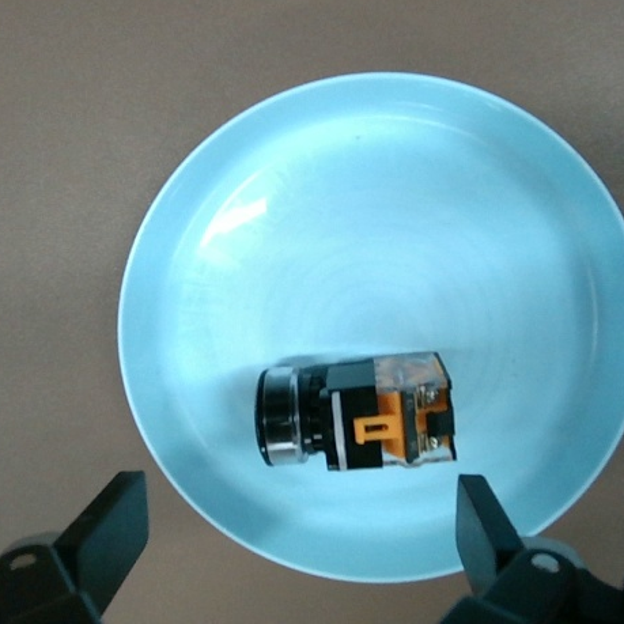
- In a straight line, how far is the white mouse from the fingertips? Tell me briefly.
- I don't see a white mouse.
